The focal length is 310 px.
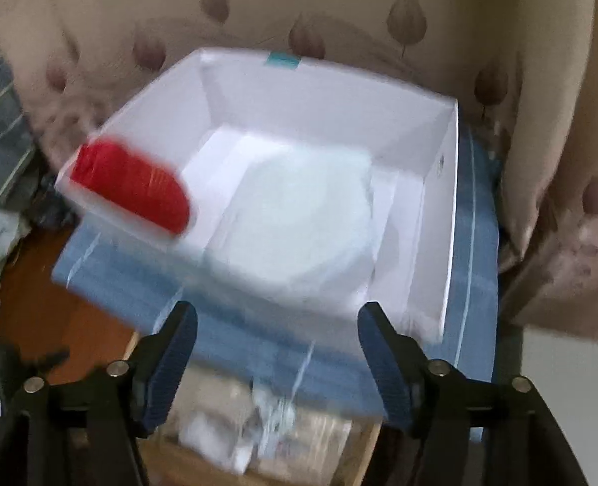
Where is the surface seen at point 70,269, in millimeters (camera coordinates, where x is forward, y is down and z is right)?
(266, 32, -243)

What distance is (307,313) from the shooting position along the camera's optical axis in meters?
0.19

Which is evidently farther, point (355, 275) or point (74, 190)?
point (355, 275)

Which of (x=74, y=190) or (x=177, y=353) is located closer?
(x=177, y=353)

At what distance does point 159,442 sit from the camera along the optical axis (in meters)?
0.32

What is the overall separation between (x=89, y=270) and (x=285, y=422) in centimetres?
33.6

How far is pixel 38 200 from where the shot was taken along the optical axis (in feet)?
2.34

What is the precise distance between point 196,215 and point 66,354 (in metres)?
0.24

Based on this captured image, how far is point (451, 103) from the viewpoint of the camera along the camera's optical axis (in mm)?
259

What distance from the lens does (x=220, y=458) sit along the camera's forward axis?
321 millimetres

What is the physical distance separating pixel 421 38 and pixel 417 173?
20.0 centimetres

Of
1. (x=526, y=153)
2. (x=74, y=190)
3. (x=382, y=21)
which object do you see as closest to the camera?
(x=74, y=190)

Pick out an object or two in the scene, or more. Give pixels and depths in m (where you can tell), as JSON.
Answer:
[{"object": "white shoe box", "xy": [438, 208], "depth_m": 0.257}, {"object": "white garment", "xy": [303, 218]}]

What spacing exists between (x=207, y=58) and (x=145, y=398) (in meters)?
0.36

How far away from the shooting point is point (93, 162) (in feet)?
0.64

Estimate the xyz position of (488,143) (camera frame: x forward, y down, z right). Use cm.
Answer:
(38.5, -14.3, 28.5)

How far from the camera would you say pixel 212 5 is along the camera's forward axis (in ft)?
1.23

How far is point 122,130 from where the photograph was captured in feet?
0.82
